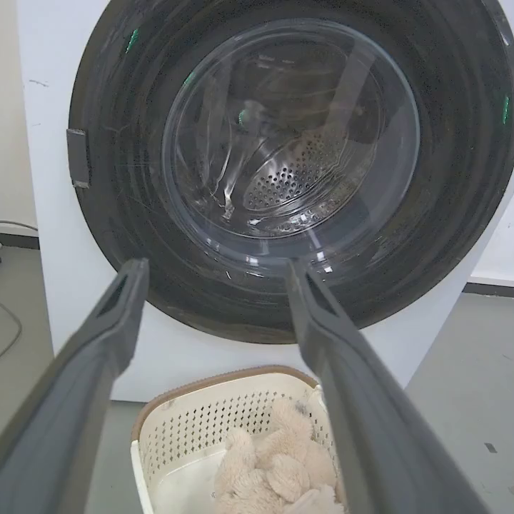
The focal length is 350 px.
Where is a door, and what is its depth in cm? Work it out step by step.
Pixel: (112, 178)
Endpoints: (89, 172), (511, 172)
Span in pixels = 511 - 89 = 422 px
Real span ≈ 47.7 cm
Distance from the camera = focal length * real span / span in pixels = 350 * 47.7 / 422 = 39.6 cm
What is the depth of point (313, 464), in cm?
47.5
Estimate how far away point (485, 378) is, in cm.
84.0
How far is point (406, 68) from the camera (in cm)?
36.5
